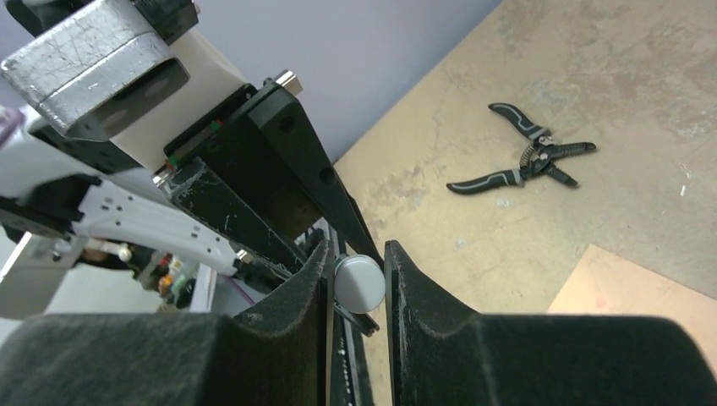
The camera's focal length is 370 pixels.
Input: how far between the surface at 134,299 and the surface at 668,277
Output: Approximately 286.9 cm
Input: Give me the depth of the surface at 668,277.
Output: Approximately 28.4 cm
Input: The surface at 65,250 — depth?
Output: Approximately 114.0 cm
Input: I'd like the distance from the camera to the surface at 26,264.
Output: Approximately 108.8 cm
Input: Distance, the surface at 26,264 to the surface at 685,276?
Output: Approximately 150.4 cm
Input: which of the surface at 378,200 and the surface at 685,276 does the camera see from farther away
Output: The surface at 378,200
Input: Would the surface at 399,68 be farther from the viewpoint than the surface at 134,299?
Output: No
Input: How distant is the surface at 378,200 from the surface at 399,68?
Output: Approximately 25.9 cm
